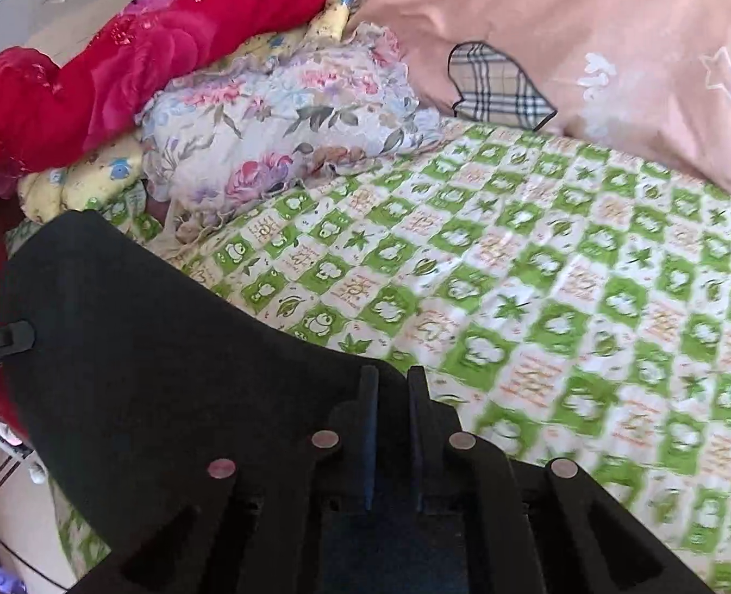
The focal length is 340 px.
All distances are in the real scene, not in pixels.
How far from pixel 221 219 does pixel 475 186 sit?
12.16 inches

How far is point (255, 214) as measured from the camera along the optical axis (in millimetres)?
380

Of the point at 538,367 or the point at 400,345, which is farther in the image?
the point at 400,345

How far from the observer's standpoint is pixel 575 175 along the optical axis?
0.28 m

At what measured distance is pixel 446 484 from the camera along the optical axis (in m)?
0.07

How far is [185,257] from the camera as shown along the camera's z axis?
369 mm

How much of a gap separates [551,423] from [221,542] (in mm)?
186

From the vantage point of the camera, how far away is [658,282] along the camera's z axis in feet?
0.64

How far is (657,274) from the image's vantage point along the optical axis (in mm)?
199

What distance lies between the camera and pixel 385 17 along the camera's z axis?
0.39m

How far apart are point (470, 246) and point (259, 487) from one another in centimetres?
25.9

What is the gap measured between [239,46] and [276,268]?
36.5 centimetres

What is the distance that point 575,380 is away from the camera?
18.0cm

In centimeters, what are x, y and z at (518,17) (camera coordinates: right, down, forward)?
(17.7, -33.8, 26.3)

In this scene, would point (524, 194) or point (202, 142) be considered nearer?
point (524, 194)

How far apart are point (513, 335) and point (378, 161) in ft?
0.97

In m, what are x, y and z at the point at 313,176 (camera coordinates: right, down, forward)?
(-0.069, -0.156, 0.413)

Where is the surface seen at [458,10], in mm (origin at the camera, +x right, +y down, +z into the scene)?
(117, -388, 313)

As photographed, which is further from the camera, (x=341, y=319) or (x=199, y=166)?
(x=199, y=166)

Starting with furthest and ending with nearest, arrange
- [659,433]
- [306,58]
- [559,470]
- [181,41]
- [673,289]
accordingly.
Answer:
1. [306,58]
2. [181,41]
3. [673,289]
4. [659,433]
5. [559,470]

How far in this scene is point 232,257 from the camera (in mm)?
345

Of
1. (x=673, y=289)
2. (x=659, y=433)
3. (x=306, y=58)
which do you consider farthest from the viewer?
(x=306, y=58)

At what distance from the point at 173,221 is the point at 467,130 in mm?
422
